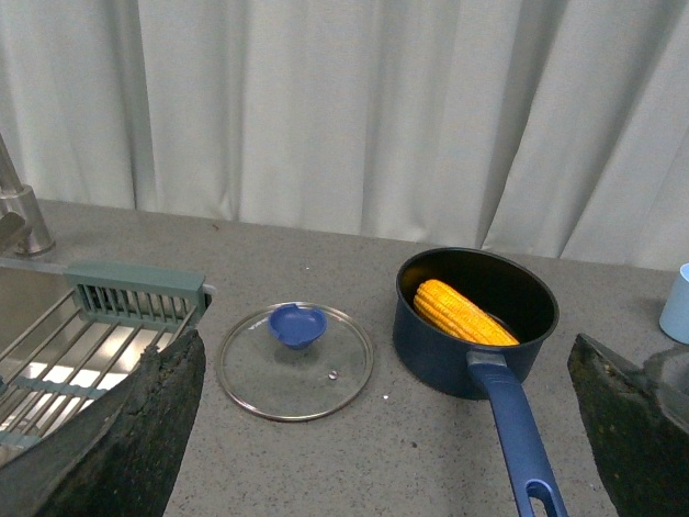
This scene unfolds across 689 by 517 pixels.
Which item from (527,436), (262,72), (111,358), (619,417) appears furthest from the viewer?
(262,72)

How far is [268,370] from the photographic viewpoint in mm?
464

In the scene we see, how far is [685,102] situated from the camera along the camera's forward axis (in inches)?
21.23

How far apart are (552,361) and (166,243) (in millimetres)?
559

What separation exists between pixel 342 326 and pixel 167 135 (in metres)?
0.40

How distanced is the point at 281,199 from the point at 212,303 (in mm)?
222

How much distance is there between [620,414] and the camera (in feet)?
0.27

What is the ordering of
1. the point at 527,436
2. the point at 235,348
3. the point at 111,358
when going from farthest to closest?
the point at 111,358
the point at 235,348
the point at 527,436

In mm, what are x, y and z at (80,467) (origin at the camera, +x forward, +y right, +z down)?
(60, -37, 29)

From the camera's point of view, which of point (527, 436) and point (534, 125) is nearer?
point (527, 436)

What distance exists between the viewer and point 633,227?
2.118ft

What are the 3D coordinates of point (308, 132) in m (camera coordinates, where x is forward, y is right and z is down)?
(0.633, -0.051, -0.181)

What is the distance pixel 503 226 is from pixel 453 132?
6.76 inches

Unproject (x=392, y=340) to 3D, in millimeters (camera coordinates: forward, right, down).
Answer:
(516, 56, 97)

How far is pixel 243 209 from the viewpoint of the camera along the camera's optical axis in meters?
0.73

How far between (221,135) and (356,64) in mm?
232

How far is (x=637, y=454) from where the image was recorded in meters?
0.08

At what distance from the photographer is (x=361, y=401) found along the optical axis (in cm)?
43.8

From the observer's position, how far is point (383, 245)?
698 millimetres

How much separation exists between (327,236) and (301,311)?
260mm

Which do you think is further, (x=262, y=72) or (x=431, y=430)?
(x=262, y=72)

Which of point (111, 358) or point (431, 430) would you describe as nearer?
point (431, 430)

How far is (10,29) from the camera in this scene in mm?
608
